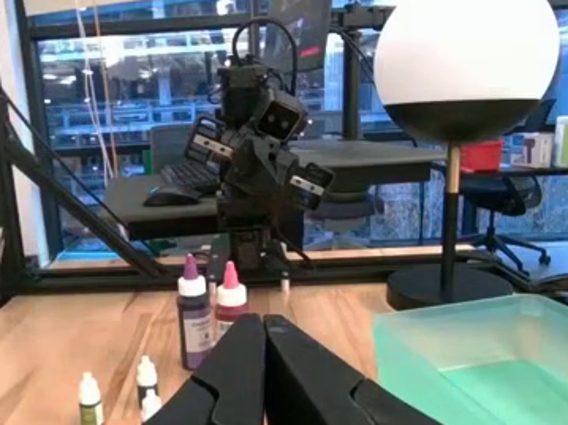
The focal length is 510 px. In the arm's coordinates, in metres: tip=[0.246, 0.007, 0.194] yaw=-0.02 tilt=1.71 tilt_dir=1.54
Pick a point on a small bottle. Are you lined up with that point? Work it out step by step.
Small bottle: at (90, 403)
Spot straight below the gripper: below the picture
Gap right in the picture ≈ -0.123 m
Gap up in the picture ≈ 0.289 m
Picture right, in the arm's axes = (cos(yaw), sin(yaw)) = (cos(-0.02), sin(-0.02)) = (1.000, -0.020)
Picture up, in the arm's axes = (-sin(yaw), cos(yaw)) = (0.020, 1.000)
Move = gap right × picture right + gap up × picture up = -0.123 × (1.000, -0.020) + 0.289 × (0.020, 1.000) = (-0.117, 0.291) m
New position = tip + move = (0.246, 0.007) + (-0.117, 0.291) = (0.129, 0.298) m
Distance to move = √((-0.117)² + 0.291²) = 0.314 m
Lined up (within 0.02 m)? 0.314 ≥ 0.02, so no
